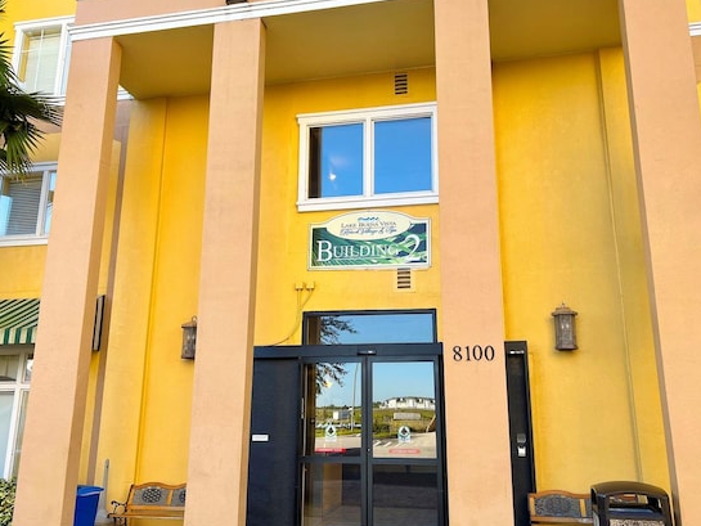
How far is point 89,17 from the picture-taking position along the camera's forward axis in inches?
385

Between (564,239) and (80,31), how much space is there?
7834mm

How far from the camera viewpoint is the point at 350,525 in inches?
356

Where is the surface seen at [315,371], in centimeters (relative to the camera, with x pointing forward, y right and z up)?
(975, -52, -163)

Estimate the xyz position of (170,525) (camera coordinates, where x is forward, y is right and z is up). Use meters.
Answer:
(9.81, -2.72, -3.97)

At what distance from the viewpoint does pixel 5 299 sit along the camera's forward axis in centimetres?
1129

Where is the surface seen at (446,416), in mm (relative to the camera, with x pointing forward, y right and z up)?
(7215, 1078, -1709)

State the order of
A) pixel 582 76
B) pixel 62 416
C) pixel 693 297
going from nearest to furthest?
pixel 693 297 → pixel 62 416 → pixel 582 76

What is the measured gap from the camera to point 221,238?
27.6 ft

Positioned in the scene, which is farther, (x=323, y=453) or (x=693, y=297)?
(x=323, y=453)

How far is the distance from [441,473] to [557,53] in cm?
657

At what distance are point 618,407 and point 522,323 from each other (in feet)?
5.50

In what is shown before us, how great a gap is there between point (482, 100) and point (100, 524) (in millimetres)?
7873

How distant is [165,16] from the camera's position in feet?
30.8

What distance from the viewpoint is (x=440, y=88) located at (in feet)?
26.8

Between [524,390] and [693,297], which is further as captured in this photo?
[524,390]

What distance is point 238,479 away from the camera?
7691 mm

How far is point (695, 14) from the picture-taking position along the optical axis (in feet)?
32.1

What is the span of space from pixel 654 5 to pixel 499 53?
250 centimetres

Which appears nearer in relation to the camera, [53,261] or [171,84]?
[53,261]

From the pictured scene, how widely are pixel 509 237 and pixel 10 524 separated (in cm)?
783

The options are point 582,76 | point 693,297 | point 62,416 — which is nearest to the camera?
point 693,297

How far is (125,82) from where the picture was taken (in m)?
10.9
